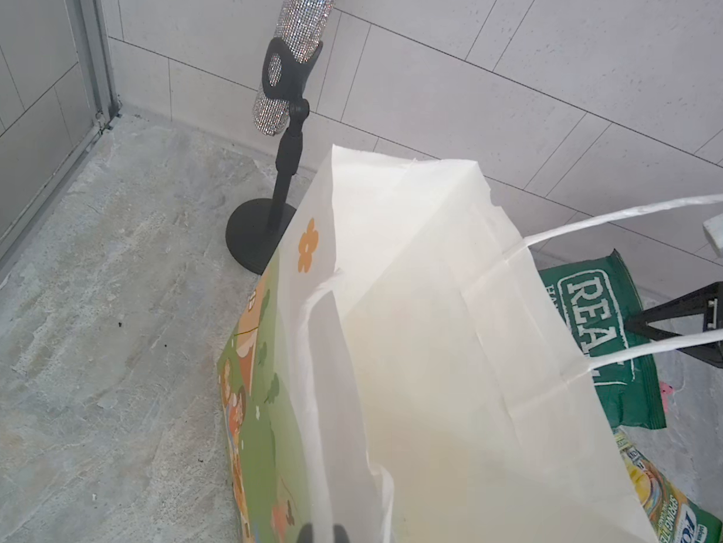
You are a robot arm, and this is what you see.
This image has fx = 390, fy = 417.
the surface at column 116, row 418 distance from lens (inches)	13.1
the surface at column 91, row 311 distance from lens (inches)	14.9
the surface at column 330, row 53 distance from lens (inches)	21.1
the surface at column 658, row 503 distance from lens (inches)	17.9
